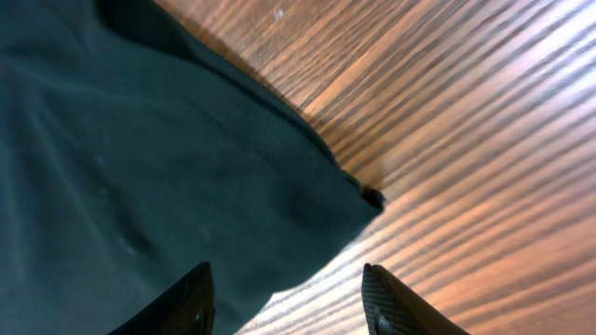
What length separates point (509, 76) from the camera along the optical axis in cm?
9.3

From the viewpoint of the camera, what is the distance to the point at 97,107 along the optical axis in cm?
11.0

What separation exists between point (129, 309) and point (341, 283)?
0.390ft

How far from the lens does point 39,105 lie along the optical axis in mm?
112

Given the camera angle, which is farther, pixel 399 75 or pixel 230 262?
pixel 230 262

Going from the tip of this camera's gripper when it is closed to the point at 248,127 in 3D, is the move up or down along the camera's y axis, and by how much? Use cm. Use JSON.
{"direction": "up", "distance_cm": 4.9}

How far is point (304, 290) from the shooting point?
150 mm

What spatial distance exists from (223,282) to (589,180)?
15.6 centimetres

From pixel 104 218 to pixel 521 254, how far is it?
0.604 ft

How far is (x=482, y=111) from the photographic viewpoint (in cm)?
9.9

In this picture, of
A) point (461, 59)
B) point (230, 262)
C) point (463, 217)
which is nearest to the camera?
point (461, 59)

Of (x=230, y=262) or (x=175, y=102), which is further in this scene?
(x=230, y=262)

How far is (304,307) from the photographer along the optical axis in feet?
0.51

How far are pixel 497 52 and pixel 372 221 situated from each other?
0.07m

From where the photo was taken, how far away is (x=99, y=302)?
0.17 m

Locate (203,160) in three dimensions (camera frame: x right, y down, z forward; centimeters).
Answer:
(-3.5, -0.2, 11.7)

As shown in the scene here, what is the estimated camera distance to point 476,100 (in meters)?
0.10

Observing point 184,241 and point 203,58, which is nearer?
point 203,58

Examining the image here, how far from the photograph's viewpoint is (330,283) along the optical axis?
0.15 meters

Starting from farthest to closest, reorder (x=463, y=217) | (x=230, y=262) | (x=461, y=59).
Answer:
(x=230, y=262) → (x=463, y=217) → (x=461, y=59)

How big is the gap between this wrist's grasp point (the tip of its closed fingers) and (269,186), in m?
0.04

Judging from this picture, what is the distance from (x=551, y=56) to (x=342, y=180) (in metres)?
0.07

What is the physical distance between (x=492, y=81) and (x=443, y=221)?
0.184 ft

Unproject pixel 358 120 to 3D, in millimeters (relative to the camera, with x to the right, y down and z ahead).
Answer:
(22, -16, 105)

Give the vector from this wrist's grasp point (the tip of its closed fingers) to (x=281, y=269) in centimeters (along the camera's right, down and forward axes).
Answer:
(-0.6, 1.3, 4.5)

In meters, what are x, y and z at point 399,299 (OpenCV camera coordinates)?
(0.024, 0.030, 0.069)

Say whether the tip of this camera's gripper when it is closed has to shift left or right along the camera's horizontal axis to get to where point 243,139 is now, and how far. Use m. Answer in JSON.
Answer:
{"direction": "left", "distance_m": 0.019}
